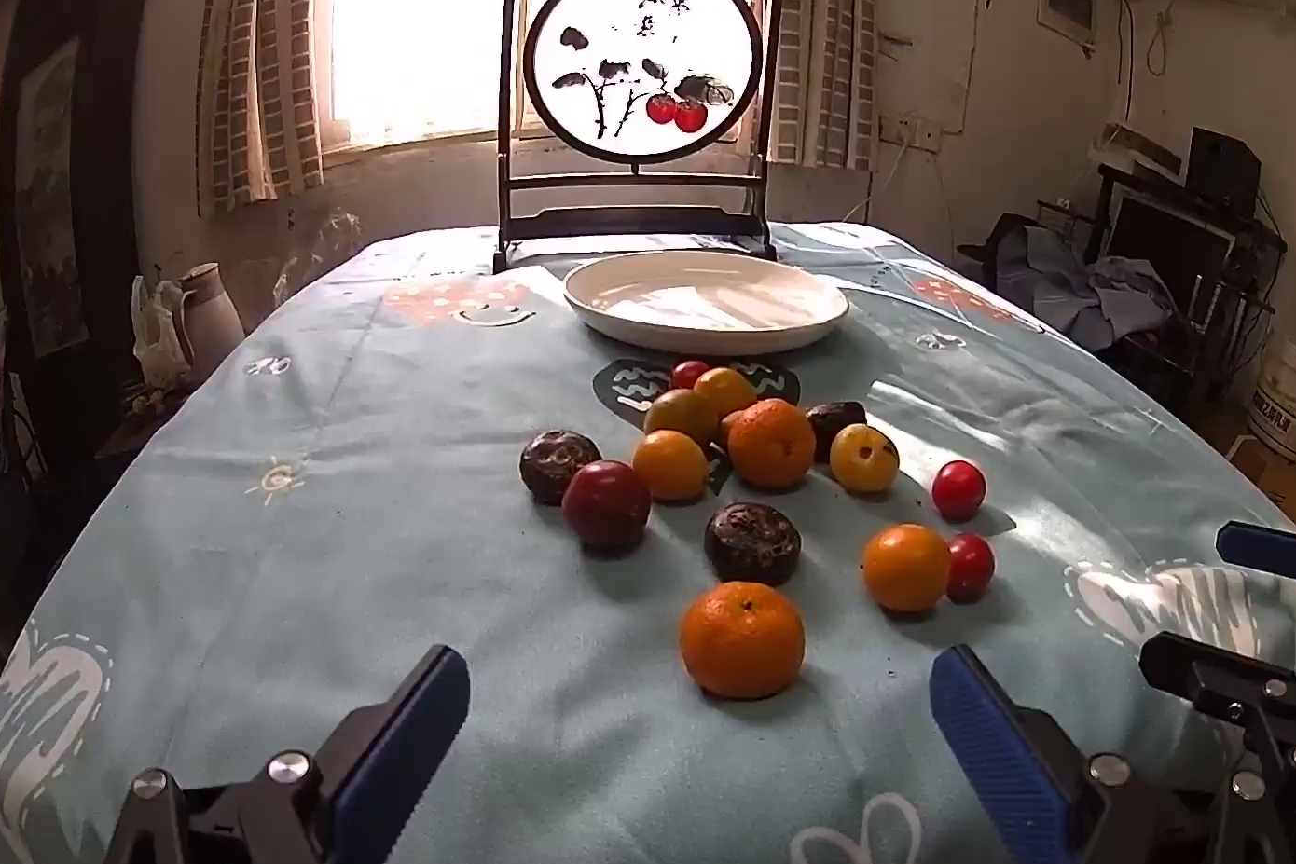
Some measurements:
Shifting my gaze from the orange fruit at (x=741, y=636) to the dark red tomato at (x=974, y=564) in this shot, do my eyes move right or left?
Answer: right
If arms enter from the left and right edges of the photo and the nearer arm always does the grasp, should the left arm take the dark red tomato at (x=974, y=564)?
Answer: no
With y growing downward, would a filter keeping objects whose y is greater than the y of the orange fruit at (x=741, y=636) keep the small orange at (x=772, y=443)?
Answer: no
